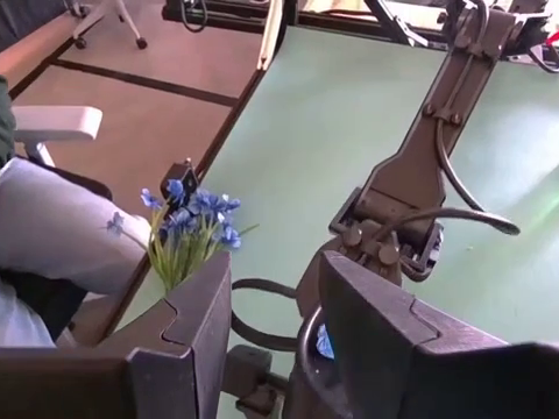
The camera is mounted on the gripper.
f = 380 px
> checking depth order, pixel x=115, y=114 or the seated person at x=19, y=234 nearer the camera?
the seated person at x=19, y=234
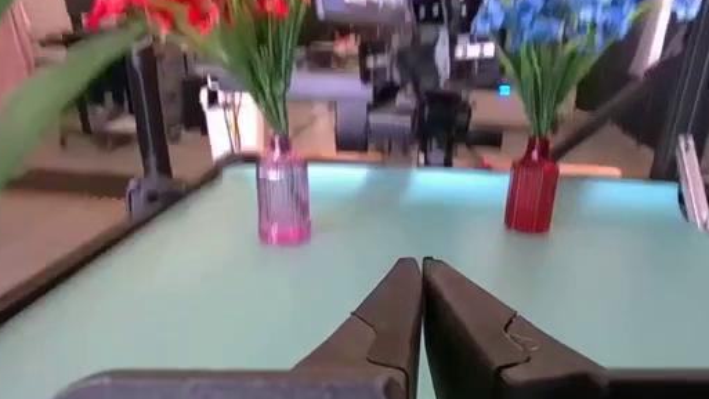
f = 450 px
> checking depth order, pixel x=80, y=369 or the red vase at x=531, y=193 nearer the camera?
pixel x=80, y=369
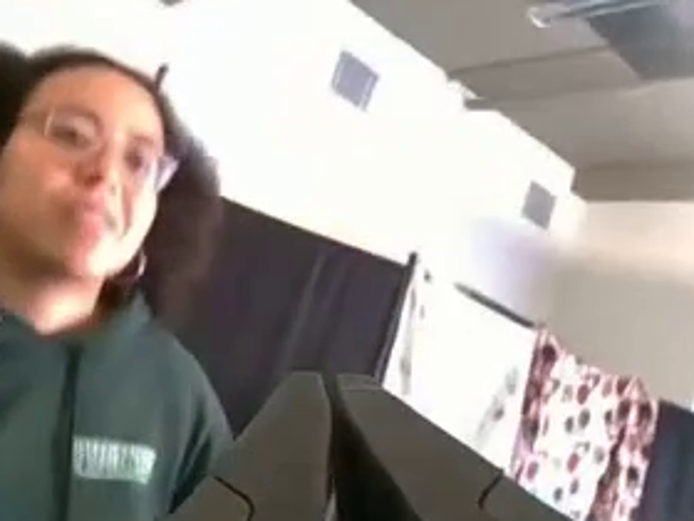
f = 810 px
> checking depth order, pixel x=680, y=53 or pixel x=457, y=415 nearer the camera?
pixel x=680, y=53
